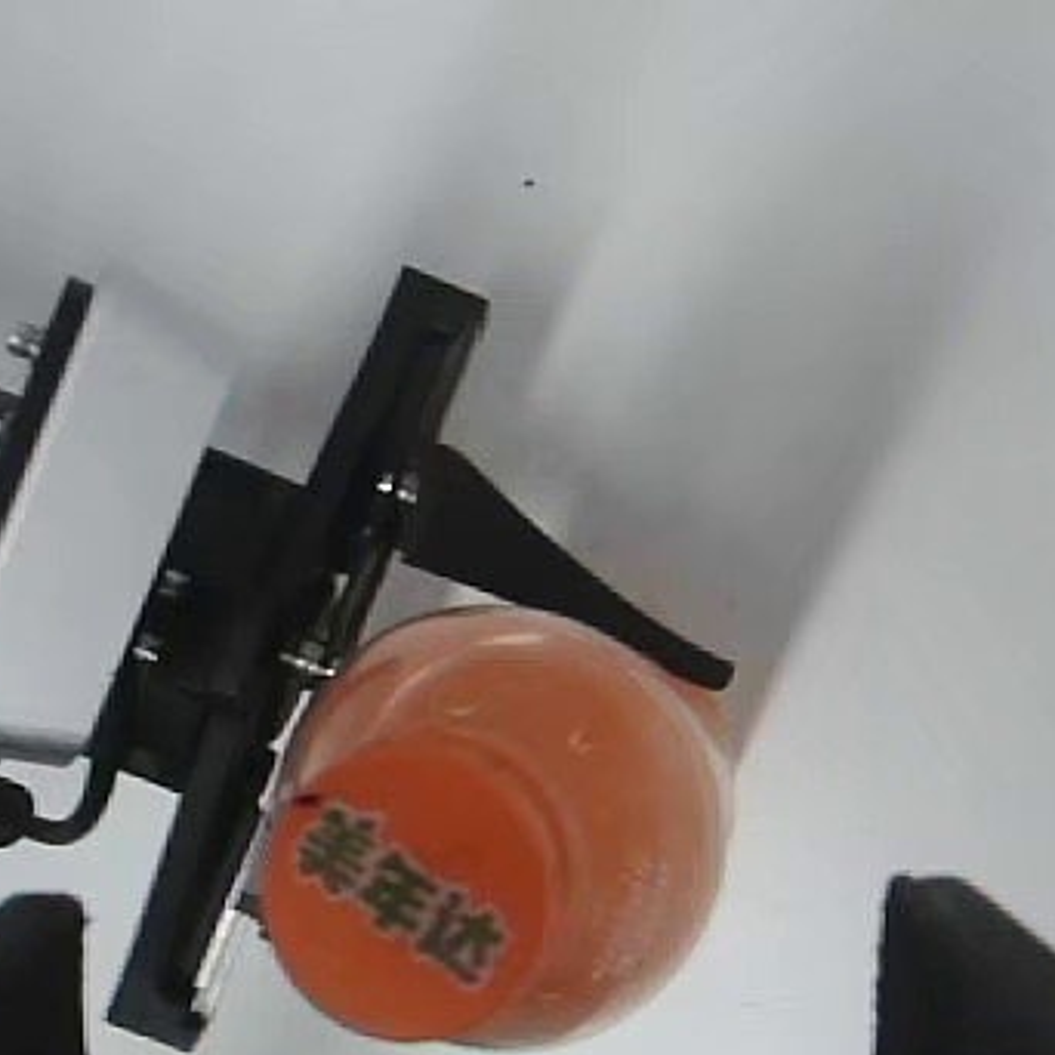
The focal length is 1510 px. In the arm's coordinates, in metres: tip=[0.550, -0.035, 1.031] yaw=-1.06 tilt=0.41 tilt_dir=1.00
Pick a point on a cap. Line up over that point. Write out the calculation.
Cap: pixel (402, 883)
Where the gripper would land: (526, 942)
Gap right in the picture ≈ -0.012 m
Gap up in the picture ≈ 0.005 m
Picture right, in the arm's axes = (cos(yaw), sin(yaw)) = (cos(-1.06), sin(-1.06)) = (0.489, -0.872)
Picture up, in the arm's axes = (-sin(yaw), cos(yaw)) = (0.872, 0.489)
Move = gap right × picture right + gap up × picture up = -0.012 × (0.489, -0.872) + 0.005 × (0.872, 0.489) = (-0.002, 0.013) m
Target = tip + move = (0.550, -0.035) + (-0.002, 0.013) = (0.548, -0.022) m
Length of the move = √((-0.002)² + 0.013²) = 0.013 m
Already lined up (within 0.02 m)? 0.013 < 0.02, so yes
